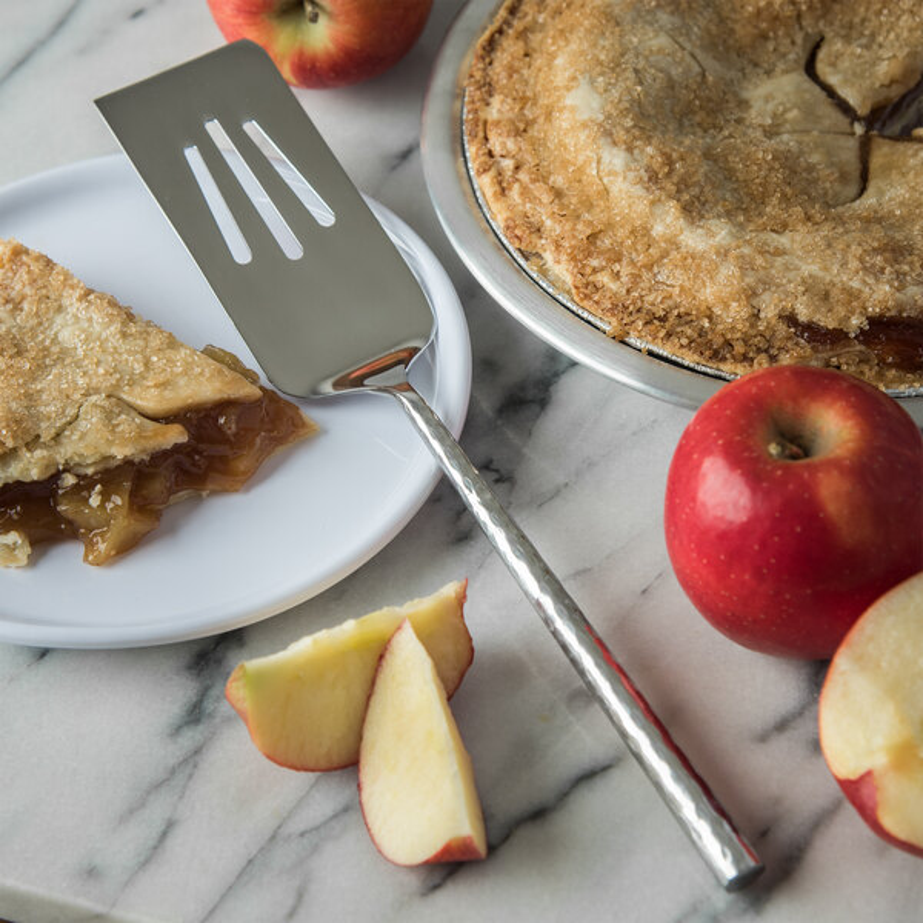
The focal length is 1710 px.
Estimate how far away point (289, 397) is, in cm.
48.0
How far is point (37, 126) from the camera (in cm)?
59.3
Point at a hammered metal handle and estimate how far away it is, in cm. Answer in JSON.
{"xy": [593, 660], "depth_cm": 40.0}
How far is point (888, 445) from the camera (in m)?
0.388
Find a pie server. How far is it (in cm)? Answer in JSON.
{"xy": [356, 331], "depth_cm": 47.9}
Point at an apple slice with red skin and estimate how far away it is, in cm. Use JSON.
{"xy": [339, 679], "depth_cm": 39.9}
